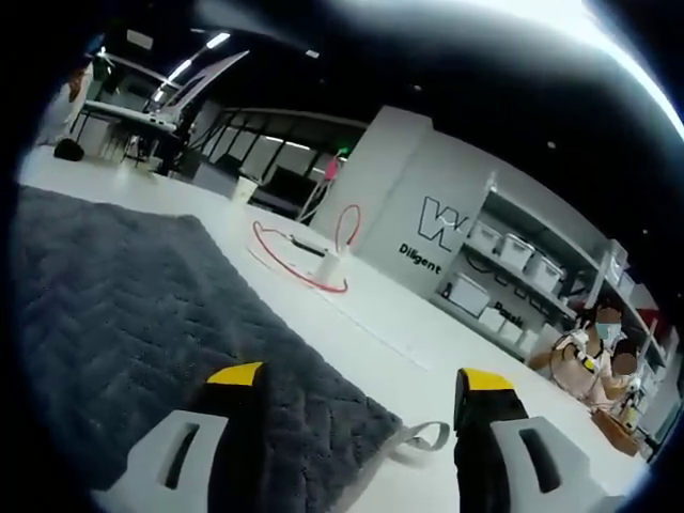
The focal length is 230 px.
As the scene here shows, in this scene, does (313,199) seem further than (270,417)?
Yes

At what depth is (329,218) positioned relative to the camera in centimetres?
267.8

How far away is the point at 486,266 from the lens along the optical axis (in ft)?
7.147

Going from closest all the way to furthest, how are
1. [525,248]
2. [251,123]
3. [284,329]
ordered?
1. [284,329]
2. [525,248]
3. [251,123]

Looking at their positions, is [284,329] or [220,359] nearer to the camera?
[220,359]

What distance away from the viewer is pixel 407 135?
2.410m

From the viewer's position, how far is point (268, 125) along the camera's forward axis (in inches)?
155.84

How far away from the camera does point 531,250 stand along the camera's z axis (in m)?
1.486

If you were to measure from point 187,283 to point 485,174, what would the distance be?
2.906 m

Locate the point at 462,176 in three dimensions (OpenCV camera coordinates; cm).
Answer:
(126.8, -106.7, 232.3)

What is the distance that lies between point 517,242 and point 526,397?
165.9 cm

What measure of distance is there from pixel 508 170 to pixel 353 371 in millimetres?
2963

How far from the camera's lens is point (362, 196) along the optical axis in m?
2.570

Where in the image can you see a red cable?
(292,271)

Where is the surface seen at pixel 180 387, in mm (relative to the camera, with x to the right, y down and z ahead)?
(-83, 57, 71)

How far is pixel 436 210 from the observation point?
2422mm

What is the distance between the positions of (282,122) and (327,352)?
5.009 m

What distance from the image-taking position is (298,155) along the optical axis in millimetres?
3690

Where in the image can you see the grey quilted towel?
(139, 321)

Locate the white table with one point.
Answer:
(406, 331)
